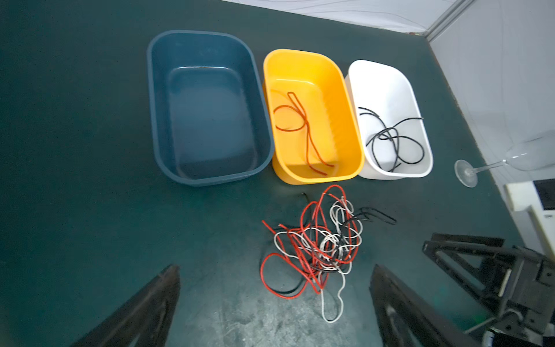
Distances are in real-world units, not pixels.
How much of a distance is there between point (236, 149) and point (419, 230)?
1.321 ft

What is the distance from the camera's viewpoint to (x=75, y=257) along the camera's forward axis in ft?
0.811

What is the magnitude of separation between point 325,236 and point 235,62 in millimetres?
347

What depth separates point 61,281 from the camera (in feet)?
0.777

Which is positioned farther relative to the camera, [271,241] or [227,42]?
[227,42]

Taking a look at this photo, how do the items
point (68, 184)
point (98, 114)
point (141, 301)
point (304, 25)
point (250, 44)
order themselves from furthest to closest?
point (304, 25)
point (250, 44)
point (98, 114)
point (68, 184)
point (141, 301)

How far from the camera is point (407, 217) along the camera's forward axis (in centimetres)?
40.4

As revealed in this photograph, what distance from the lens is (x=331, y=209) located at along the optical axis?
0.354m

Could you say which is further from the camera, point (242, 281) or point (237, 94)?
point (237, 94)

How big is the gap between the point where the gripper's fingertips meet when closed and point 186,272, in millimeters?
235

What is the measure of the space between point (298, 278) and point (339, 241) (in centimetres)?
9.5

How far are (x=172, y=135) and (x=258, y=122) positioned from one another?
0.471 ft

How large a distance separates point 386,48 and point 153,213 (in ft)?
2.286

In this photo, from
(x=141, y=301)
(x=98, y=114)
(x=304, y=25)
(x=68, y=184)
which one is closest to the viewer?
(x=141, y=301)

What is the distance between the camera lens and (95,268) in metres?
0.249

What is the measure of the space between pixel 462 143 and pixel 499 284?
0.460m

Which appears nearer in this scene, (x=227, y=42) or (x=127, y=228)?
(x=127, y=228)

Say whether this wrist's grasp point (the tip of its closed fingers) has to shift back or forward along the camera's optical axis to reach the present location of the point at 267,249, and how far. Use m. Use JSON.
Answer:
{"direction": "forward", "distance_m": 0.216}

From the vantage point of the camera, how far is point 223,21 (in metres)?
0.431

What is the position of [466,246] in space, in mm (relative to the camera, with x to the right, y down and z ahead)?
(225, 86, 228)

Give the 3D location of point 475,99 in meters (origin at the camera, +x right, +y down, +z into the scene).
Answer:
(0.594, -0.191, 0.571)

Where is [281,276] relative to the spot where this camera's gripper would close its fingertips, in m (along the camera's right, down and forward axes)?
(0.010, 0.108, 0.210)

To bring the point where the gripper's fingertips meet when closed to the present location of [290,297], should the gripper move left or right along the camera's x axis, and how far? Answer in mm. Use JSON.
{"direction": "right", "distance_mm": 24}

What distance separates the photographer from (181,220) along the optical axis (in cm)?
29.2

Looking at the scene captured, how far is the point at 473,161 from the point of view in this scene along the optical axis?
51.3cm

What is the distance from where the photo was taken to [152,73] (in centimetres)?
28.2

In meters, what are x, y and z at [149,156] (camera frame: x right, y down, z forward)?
(-0.199, -0.018, 0.307)
